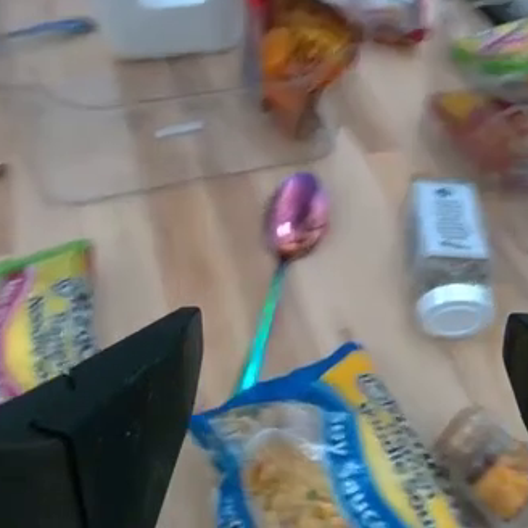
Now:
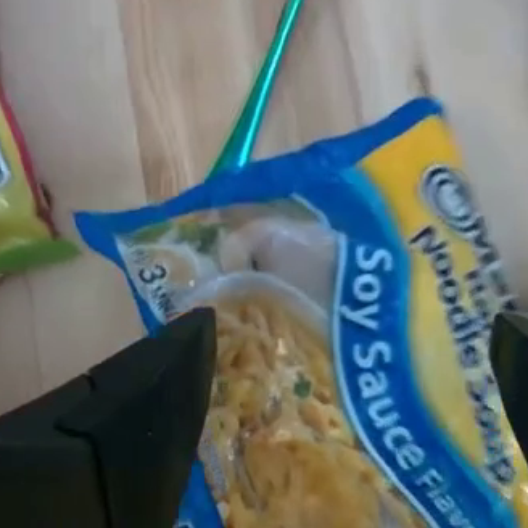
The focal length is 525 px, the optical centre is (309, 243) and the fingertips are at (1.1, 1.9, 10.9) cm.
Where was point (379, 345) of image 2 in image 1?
[349, 464]
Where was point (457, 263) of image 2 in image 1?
[382, 419]
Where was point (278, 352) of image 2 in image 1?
[296, 474]
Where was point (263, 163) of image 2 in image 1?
[267, 382]
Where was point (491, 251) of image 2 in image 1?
[401, 416]
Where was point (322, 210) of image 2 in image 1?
[306, 399]
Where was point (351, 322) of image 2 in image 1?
[331, 453]
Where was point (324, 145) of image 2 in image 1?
[300, 371]
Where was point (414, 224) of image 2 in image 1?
[356, 402]
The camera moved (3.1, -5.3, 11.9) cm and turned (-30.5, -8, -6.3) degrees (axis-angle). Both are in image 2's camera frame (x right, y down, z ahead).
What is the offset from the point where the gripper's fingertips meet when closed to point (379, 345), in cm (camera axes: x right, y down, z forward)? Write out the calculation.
Same point in image 1: (349, 464)
Lens distortion: small
Corrected for the turn = (349, 464) rotated by (30.5, 8, 6.3) degrees = (412, 180)
Disparity in y = 180 − 345 = -165 px
Pixels from centre = 180 − 243 = -63 px
Depth = (focal length × move down − pixels from centre × move ahead) / disparity = (525 × (-5.3) − (-63) × 11.9) / (-165) = (-2782.5 − (-749.7)) / (-165) = -2032.8 / (-165) = 12.3 cm
Right of the camera = (x − centre x) × depth / focal length = (379 − 309) × 12.3 / 525 = 1.6 cm
Down from the camera = (y − centre y) × depth / focal length = (345 − 243) × 12.3 / 525 = 2.4 cm
Offset = (right, down, depth) − fingertips = (1.6, 2.4, 12.3) − (1.1, 1.9, 10.9) = (0.5, 0.5, 1.4) cm
Would closing now pinch that exact spot? maybe
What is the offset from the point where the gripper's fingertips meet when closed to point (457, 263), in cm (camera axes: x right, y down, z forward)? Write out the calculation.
Same point in image 1: (382, 419)
Lens distortion: small
Corrected for the turn = (382, 419) rotated by (30.5, 8, 6.3) degrees = (452, 144)
Disparity in y = 144 − 263 = -119 px
Pixels from centre = 144 − 243 = -99 px
Depth = (focal length × move down − pixels from centre × move ahead) / disparity = (525 × (-5.3) − (-99) × 11.9) / (-119) = (-2782.5 − (-1178.1)) / (-119) = -1604.4 / (-119) = 13.5 cm
Right of the camera = (x − centre x) × depth / focal length = (457 − 309) × 13.5 / 525 = 3.8 cm
Down from the camera = (y − centre y) × depth / focal length = (263 − 243) × 13.5 / 525 = 0.5 cm
Offset = (right, down, depth) − fingertips = (3.8, 0.5, 13.5) − (1.1, 1.9, 10.9) = (2.7, -1.4, 2.6) cm
Would closing now pinch that exact spot? no
